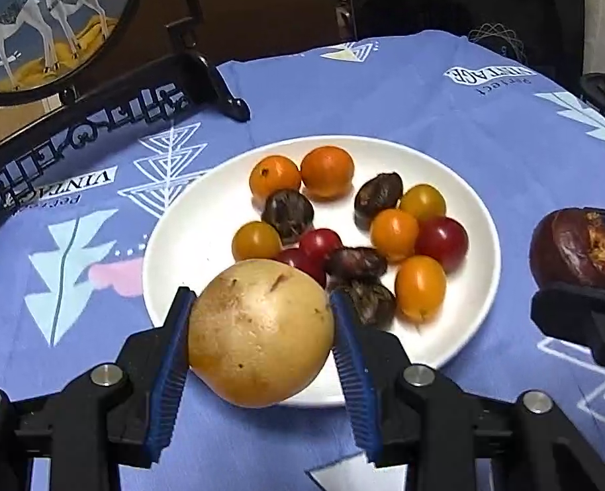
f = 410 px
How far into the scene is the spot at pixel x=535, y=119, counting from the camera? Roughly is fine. I'd estimate 0.40 m.
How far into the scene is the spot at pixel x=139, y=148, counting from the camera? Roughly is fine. I'd estimate 0.47 m.
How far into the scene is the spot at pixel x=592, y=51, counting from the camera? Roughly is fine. I'd estimate 1.13 m.
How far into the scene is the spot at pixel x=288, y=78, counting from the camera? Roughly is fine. I'd estimate 0.56 m.
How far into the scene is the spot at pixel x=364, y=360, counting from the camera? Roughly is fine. I'd estimate 0.09 m.
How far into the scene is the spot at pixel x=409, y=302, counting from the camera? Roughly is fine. I'd estimate 0.24 m.
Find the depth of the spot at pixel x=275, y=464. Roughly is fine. Around 0.20 m.
